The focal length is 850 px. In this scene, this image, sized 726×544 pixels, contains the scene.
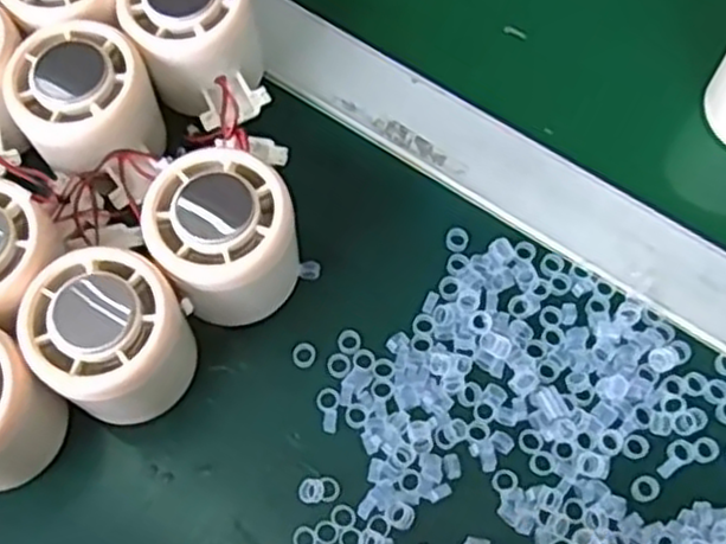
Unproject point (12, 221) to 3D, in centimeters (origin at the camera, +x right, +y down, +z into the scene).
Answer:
(-13.2, -1.9, 31.6)

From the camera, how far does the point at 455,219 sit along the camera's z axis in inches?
14.51

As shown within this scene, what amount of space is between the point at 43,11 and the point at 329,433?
0.688 ft

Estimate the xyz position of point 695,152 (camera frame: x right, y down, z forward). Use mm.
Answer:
(164, -59, 427)

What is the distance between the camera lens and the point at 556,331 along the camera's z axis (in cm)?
35.0

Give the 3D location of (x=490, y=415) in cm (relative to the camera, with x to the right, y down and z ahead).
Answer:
(5.0, 5.7, 33.6)

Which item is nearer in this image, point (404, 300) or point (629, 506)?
point (629, 506)

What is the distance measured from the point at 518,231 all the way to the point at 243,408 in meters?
0.138

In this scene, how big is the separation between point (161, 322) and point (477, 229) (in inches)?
5.64

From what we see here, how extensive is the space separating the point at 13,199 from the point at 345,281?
5.28 inches

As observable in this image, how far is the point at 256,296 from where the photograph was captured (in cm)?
34.8

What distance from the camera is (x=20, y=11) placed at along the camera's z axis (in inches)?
13.87

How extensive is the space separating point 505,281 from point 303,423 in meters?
0.102

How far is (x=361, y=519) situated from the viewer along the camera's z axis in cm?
32.0

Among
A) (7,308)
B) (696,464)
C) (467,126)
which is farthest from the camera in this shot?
(467,126)

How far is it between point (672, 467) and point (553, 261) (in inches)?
3.72

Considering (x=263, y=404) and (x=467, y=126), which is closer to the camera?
(x=263, y=404)

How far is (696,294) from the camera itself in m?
0.356

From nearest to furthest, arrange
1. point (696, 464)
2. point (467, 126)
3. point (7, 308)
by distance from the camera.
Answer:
1. point (7, 308)
2. point (696, 464)
3. point (467, 126)

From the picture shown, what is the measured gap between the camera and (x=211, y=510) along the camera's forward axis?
0.324 meters

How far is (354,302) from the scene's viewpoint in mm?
354

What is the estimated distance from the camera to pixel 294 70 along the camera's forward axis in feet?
1.316

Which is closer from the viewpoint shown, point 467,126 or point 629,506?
point 629,506
